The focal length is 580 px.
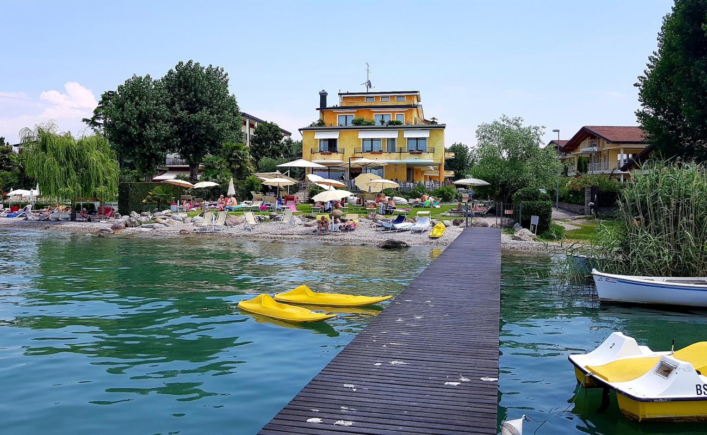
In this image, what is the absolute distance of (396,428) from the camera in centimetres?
529

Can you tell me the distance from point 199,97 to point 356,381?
1824 inches

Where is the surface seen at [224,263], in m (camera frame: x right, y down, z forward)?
(-4.33, 1.56, 19.41)

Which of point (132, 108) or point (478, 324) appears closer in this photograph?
point (478, 324)

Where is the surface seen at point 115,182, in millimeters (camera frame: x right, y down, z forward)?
(-14510, -2106, 35312)

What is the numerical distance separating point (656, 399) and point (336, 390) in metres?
3.50

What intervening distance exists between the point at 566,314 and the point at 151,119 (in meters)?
40.4

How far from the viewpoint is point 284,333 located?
1057 centimetres

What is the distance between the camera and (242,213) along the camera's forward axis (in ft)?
120

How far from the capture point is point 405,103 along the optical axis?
6400cm

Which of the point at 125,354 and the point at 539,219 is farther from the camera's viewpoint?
the point at 539,219

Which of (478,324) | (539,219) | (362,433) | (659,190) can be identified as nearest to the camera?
(362,433)

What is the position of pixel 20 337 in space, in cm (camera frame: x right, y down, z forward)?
(-581, 210, 1012)

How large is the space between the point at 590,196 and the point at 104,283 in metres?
29.4

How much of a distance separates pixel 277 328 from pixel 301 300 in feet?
6.37

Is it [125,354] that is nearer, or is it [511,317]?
[125,354]

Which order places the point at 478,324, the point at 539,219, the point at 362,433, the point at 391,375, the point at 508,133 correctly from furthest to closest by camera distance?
the point at 508,133, the point at 539,219, the point at 478,324, the point at 391,375, the point at 362,433

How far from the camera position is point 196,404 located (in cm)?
716

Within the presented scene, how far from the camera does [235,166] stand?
2053 inches

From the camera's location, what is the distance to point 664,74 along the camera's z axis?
28547 mm

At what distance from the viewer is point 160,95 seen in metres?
47.2

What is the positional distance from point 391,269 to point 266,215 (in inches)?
698

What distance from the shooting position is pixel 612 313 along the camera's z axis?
1242 centimetres
